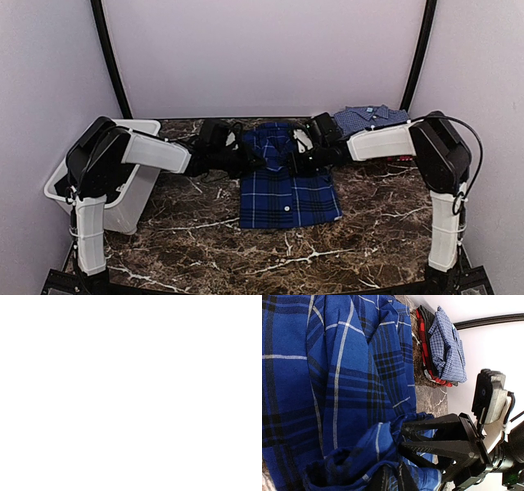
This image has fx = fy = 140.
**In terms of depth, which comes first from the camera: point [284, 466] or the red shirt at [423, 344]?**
Point [284, 466]

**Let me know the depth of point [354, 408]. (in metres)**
Approximately 0.134 meters

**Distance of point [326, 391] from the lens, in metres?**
Approximately 0.113 meters

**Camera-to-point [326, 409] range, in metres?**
Approximately 0.113 meters

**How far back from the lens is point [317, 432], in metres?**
Approximately 0.109 meters

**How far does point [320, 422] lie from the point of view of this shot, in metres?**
Approximately 0.113 meters

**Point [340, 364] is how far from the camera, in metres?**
Approximately 0.122 meters

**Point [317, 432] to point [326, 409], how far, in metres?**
Approximately 0.023 meters

